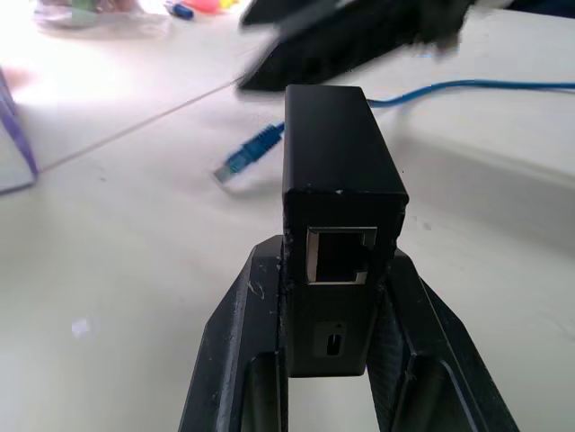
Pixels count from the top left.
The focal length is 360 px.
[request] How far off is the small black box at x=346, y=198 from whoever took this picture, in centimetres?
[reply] 6.2 cm
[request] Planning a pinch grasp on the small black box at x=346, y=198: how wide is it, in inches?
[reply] 0.9 in
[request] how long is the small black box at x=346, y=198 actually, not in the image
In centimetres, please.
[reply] 7.4 cm
